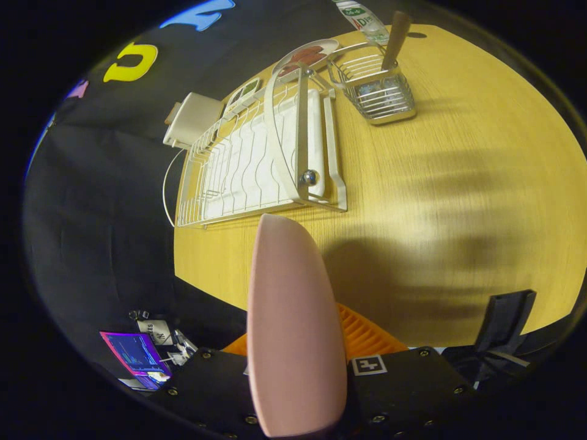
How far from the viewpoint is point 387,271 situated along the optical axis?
17.9cm

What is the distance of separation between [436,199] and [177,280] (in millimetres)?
1215

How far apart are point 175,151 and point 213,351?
1.306m

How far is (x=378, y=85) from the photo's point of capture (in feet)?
0.665

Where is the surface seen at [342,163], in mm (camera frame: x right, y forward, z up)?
(60, 238, 82)

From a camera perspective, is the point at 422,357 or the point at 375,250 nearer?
the point at 422,357

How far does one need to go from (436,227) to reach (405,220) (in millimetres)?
33

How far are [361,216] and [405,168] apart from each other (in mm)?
77

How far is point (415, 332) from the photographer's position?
0.467 feet

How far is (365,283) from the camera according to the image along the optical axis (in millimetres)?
192

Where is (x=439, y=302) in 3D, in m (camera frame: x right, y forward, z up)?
(0.135, 0.135, -0.089)

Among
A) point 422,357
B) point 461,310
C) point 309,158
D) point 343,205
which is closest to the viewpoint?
point 422,357

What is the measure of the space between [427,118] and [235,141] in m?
0.415

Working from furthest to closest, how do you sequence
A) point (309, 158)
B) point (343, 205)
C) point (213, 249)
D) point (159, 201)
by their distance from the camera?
point (159, 201), point (213, 249), point (309, 158), point (343, 205)

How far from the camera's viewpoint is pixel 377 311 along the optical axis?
176 mm

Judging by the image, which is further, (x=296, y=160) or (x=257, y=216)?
(x=257, y=216)

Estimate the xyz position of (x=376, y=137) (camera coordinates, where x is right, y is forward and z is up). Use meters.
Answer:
(0.097, 0.210, 0.117)

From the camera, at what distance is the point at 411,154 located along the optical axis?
0.582ft

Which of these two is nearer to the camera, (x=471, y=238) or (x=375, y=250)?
(x=471, y=238)

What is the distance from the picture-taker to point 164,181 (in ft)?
3.179

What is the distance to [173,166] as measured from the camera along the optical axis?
102.8 cm

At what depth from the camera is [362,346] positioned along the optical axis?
0.249 ft

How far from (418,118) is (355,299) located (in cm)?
25.5
